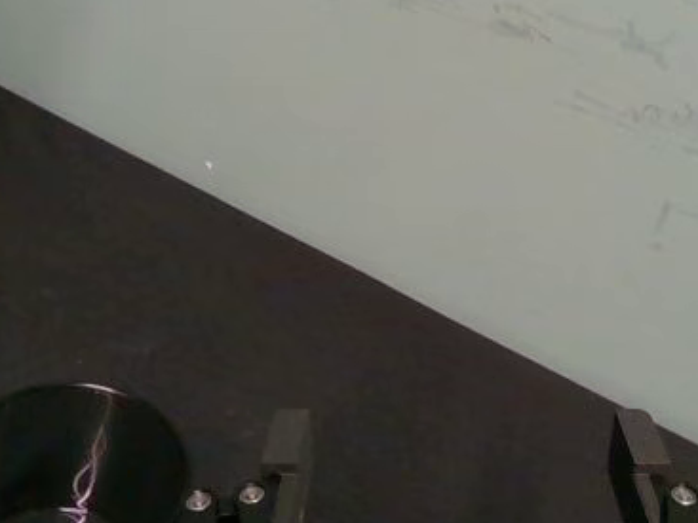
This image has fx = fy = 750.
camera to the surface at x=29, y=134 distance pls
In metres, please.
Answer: Roughly 0.480 m from the viewpoint.
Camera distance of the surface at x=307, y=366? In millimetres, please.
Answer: Approximately 375 mm.
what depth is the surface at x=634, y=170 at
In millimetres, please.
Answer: About 373 mm.
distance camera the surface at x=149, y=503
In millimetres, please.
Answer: Close to 258 mm.
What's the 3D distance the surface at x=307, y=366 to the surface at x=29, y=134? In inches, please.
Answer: Approximately 9.6 in.
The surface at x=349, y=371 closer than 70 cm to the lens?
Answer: Yes.
